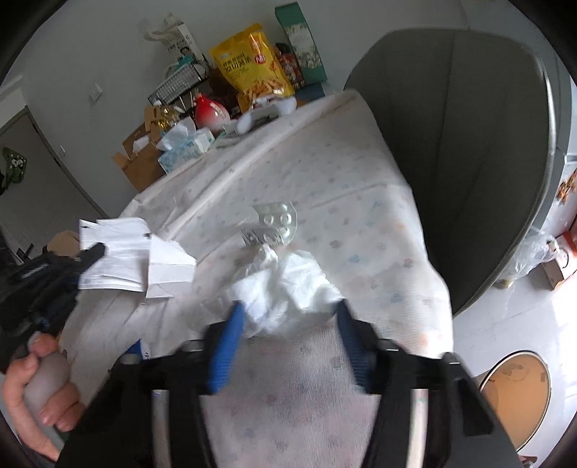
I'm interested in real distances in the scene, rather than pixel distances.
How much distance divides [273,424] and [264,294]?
0.084 m

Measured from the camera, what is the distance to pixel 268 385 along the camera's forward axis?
117mm

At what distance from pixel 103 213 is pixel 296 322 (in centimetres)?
203.5

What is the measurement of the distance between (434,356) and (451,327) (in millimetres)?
32

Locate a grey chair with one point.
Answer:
[468,144]

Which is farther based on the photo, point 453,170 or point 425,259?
point 453,170

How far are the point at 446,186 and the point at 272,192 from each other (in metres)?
0.310

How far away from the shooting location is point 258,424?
0.332ft

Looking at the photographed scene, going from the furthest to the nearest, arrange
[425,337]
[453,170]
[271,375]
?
[453,170], [271,375], [425,337]

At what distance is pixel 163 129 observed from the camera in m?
0.582

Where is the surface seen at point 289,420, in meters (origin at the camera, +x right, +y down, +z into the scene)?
(0.000, 0.100, 0.099)

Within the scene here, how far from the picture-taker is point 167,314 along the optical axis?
190 millimetres

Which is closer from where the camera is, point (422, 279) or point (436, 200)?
point (422, 279)

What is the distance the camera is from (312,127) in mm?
327

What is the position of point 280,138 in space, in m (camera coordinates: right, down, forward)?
(-0.014, -0.173, 0.321)

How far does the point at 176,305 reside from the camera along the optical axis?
0.194 metres

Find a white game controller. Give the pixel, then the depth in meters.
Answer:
(266, 111), 0.409 meters

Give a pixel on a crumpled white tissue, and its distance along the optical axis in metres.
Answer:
(288, 288), 0.131 metres

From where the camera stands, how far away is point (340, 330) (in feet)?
0.349

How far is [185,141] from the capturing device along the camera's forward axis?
0.449 metres
